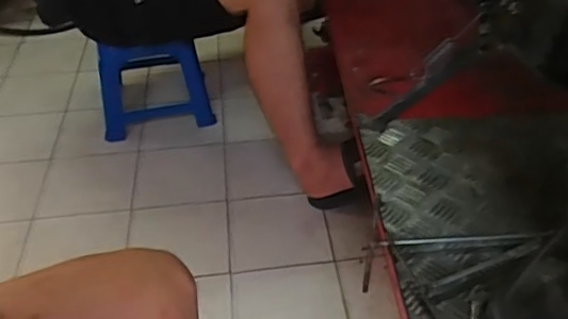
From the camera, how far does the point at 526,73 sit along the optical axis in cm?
106.3

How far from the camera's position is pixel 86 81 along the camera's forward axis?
1.729 meters

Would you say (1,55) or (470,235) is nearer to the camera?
(470,235)

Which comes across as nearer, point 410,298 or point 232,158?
point 410,298

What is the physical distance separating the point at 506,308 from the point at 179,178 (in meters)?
0.853

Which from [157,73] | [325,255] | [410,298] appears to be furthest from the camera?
[157,73]

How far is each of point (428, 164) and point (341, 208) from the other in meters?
0.385

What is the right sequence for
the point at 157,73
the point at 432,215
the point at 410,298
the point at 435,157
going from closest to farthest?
the point at 410,298
the point at 432,215
the point at 435,157
the point at 157,73

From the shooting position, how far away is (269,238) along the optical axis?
124.8cm

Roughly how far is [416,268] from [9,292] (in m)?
0.452

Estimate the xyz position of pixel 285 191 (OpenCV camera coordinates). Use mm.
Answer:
(5, 69, 1351)

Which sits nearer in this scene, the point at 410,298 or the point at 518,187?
the point at 410,298

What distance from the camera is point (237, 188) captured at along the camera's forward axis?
4.452ft

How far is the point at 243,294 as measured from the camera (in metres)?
1.151

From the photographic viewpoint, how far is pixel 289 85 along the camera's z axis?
1.203 m

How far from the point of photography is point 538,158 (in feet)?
2.959

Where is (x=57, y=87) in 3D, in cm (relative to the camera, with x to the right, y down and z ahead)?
(-62.0, -20.1, 171.8)

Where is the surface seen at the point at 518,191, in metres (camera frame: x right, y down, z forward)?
(0.329, 0.045, 0.851)

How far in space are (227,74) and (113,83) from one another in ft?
1.005

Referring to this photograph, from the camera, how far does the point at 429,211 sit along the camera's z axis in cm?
83.5

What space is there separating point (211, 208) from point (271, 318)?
305 millimetres

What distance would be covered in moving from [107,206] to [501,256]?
0.857 meters

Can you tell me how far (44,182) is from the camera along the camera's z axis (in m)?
1.404
